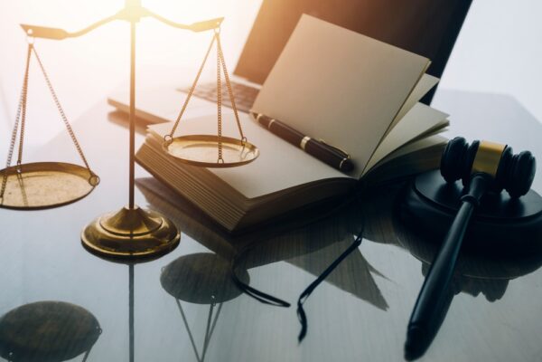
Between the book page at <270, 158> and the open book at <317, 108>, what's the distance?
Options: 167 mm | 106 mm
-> 106 mm
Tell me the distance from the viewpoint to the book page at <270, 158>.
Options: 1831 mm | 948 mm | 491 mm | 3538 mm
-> 948 mm
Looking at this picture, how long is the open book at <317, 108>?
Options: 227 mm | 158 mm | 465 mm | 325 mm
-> 325 mm
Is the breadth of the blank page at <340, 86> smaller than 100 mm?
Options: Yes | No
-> No
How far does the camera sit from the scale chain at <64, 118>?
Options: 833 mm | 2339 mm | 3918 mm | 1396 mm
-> 833 mm
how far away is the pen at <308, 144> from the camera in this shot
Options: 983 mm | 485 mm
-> 983 mm
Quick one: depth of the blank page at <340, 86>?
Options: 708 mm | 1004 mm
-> 1004 mm
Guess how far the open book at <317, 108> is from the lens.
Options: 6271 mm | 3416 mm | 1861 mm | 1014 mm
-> 1014 mm
